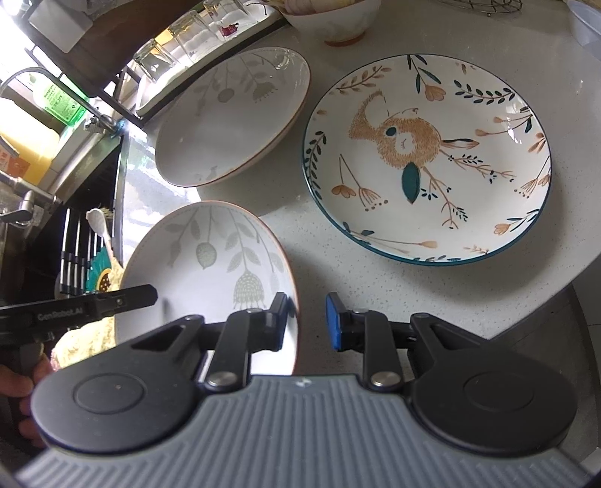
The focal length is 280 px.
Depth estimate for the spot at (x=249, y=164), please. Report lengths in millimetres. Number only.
207
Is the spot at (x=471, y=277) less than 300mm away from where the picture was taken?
Yes
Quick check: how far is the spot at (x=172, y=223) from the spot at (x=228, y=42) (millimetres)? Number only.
285
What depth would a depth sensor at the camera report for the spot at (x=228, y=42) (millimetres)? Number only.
323
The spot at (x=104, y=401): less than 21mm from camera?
No
